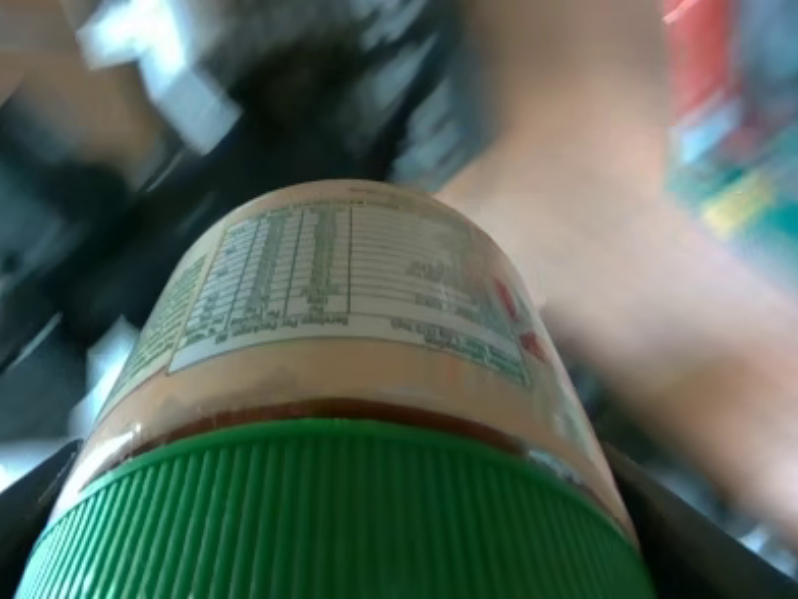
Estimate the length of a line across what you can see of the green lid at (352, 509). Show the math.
Physical size ≈ 5.2 cm
Opposite edges: (68, 509), (599, 509)
Size in the image = 599 − 68 = 531 px
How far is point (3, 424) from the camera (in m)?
0.307
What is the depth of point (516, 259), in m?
0.689
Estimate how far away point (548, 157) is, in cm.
52.9
